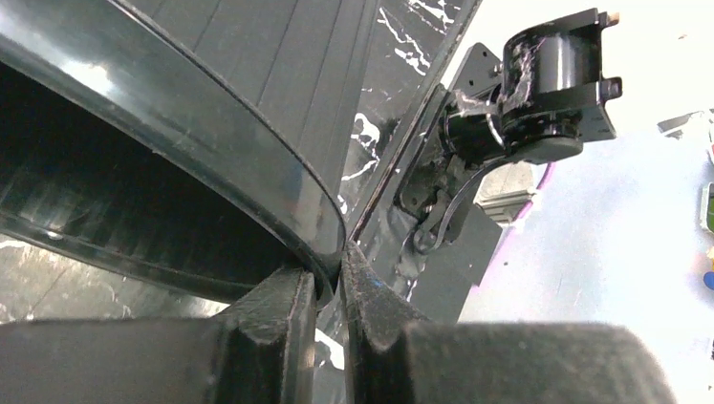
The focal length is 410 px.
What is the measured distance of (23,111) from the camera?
175 millimetres

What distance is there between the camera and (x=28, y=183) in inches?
7.33

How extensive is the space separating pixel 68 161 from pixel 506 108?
0.266 metres

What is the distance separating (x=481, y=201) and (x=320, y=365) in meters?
0.213

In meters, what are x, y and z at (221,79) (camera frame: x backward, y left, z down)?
(-0.082, 0.027, -0.025)

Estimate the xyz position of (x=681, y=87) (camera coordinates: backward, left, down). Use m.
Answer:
(-0.237, -0.181, -0.064)

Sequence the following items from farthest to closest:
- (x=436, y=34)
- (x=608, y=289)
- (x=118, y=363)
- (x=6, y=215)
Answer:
(x=608, y=289) → (x=436, y=34) → (x=6, y=215) → (x=118, y=363)

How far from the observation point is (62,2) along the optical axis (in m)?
0.063

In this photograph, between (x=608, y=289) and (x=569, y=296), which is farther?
(x=608, y=289)

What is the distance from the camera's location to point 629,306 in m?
0.485

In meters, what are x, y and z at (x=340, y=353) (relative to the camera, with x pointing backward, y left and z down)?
(-0.316, 0.013, 0.116)

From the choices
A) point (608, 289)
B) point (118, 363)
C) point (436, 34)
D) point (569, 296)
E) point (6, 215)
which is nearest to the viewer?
point (118, 363)

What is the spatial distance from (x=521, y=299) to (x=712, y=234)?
37.5cm

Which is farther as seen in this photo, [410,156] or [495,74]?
[495,74]

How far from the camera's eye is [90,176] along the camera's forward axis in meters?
0.192

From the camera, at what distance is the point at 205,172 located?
7.9 centimetres

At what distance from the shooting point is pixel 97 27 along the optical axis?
6.6 centimetres

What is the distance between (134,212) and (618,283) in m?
0.504

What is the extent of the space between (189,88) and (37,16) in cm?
2.5

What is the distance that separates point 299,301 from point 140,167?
14.4 centimetres

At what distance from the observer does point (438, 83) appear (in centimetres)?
39.5

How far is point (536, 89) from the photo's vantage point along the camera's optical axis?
0.894 feet

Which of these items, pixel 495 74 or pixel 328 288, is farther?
pixel 495 74
